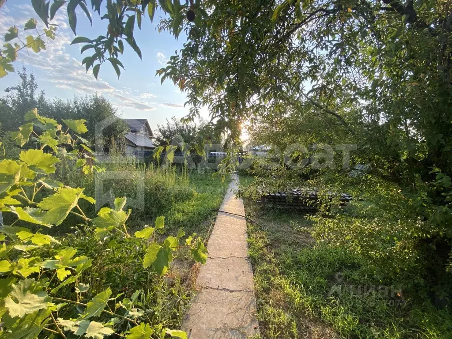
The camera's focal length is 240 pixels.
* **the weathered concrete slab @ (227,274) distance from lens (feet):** 12
